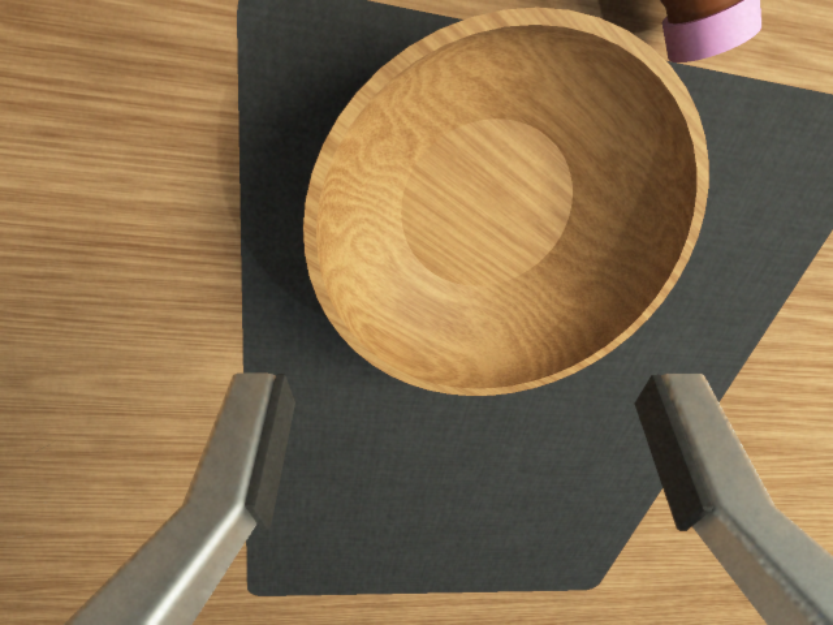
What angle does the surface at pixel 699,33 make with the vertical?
47°.
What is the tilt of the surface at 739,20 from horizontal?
5°.
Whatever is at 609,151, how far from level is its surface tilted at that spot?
35°.
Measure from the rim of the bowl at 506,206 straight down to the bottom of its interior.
3.8cm.
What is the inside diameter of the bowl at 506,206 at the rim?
15.3cm.
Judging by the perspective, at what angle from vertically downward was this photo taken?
33°.
